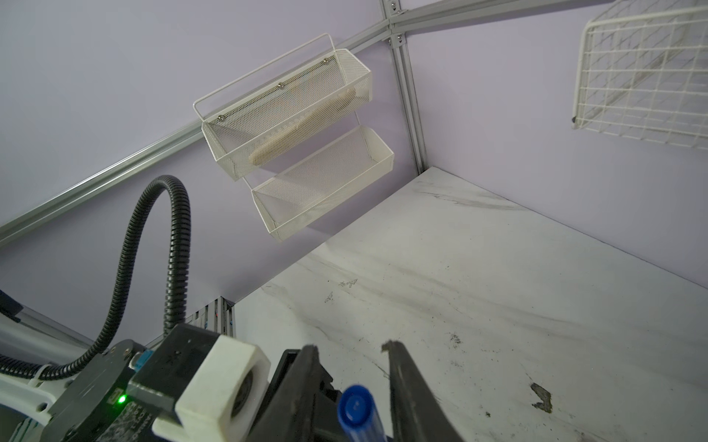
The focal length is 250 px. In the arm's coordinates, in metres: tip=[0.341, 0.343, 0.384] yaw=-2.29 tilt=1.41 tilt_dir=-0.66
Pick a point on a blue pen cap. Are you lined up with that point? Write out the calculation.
Blue pen cap: at (358, 409)
Spot straight below the gripper: below the image
Error right in the image ≈ 0.003 m
Error up in the image ≈ -0.016 m (as if seen from straight overhead; perspective puts the point's pixel above the landing spot)
Image right, in the arm's axes = (cos(yaw), sin(yaw)) = (cos(-2.29), sin(-2.29)) = (-0.659, -0.752)
Image up, in the arm's axes = (-sin(yaw), cos(yaw)) = (0.752, -0.659)
Move = error right · image right + error up · image up = 0.003 · (-0.659, -0.752) + (-0.016) · (0.752, -0.659) = (-0.014, 0.008) m
Goal = tip + move = (0.341, 0.343) + (-0.014, 0.008) = (0.327, 0.351) m
Distance to move = √((-0.014)² + 0.008²) = 0.016 m
Lined up (within 0.02 m)? 0.016 < 0.02, so yes
